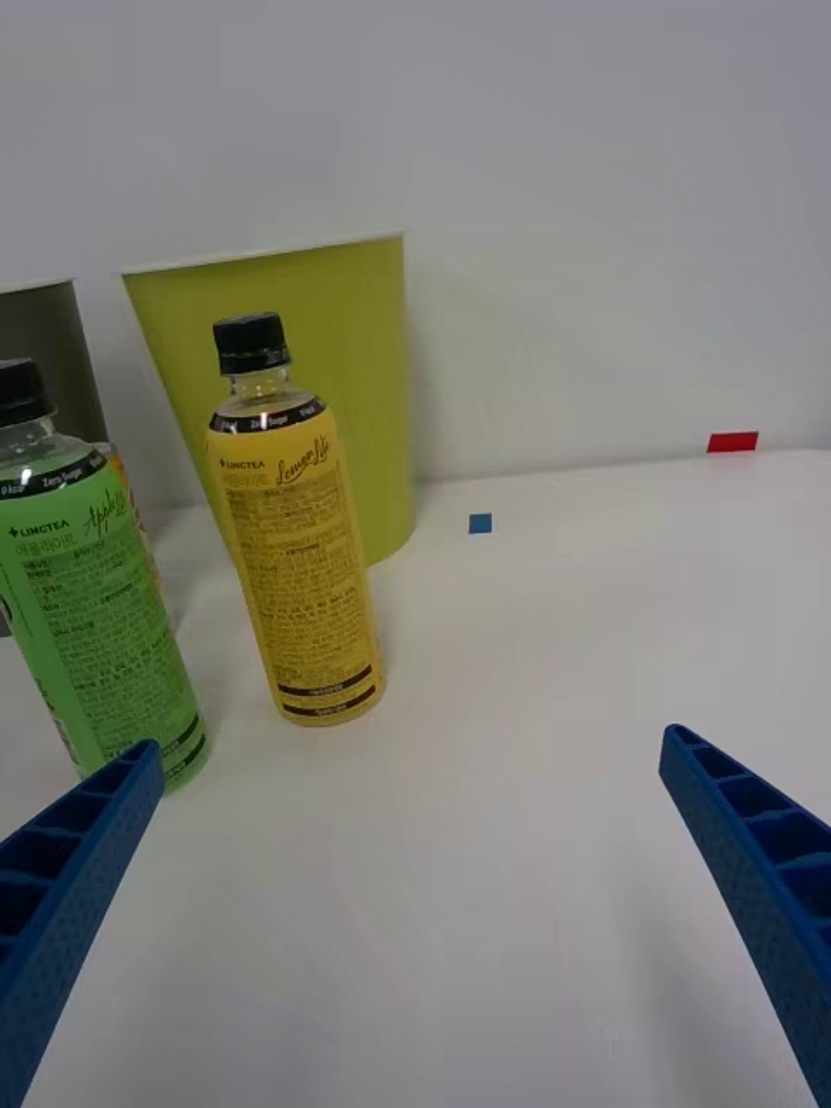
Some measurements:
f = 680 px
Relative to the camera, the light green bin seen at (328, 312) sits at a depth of 42.2 centimeters.
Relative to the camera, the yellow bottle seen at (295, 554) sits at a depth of 31.4 centimeters.
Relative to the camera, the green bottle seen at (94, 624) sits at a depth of 28.3 centimeters.
